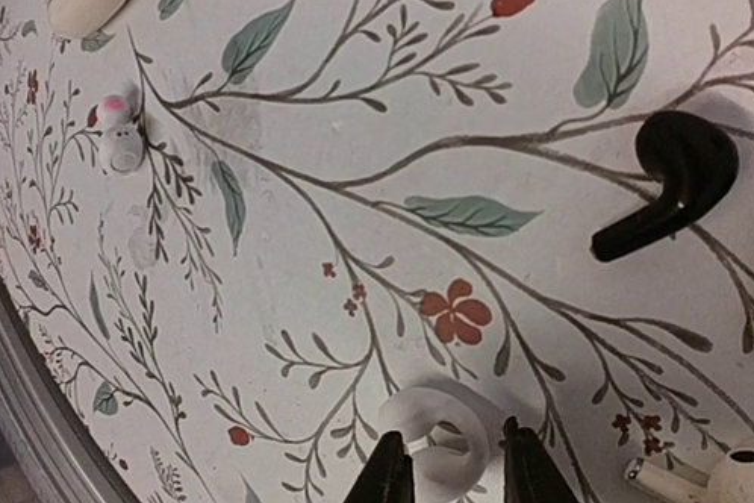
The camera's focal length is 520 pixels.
The gap between the jaw tips and the black earbud at <685, 152> is about 7.0 cm.
Compared with the fingertips, the small white earbud at <445, 470> sits off to the side by 0.2 cm left.
In the camera picture, the jaws need to travel toward the small white earbud at <445, 470> by going down.
